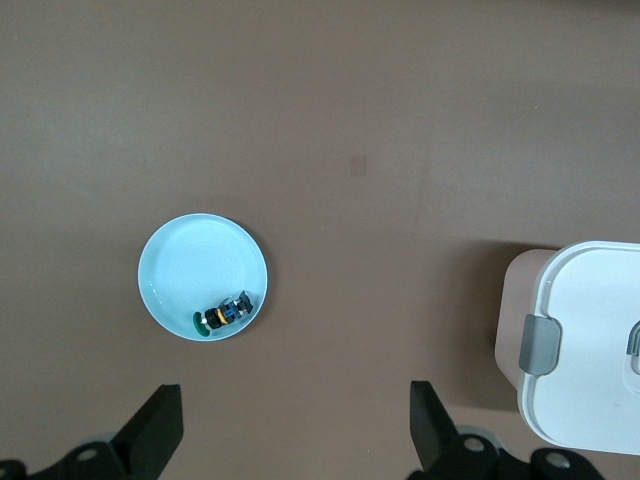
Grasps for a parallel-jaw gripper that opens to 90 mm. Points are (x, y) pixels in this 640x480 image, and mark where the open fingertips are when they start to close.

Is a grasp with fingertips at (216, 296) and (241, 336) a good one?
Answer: Yes

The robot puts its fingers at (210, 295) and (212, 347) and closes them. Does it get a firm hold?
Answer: Yes

